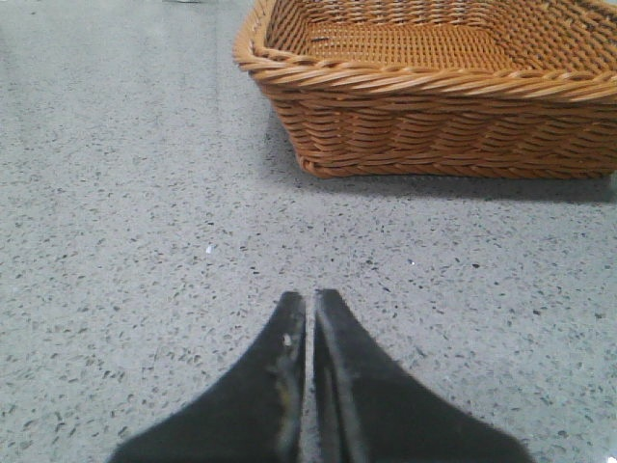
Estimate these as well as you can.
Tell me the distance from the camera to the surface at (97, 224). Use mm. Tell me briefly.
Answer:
Maybe 217 mm.
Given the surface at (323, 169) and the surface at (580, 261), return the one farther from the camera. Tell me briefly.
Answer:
The surface at (323, 169) is farther.
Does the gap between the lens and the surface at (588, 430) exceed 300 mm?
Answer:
No.
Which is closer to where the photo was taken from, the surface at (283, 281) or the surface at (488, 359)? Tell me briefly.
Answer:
The surface at (488, 359) is closer.
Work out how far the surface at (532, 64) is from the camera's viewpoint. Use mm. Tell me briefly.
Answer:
The depth is 370 mm.
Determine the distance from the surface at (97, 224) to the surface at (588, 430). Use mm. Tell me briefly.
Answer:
Around 204 mm, point to point.
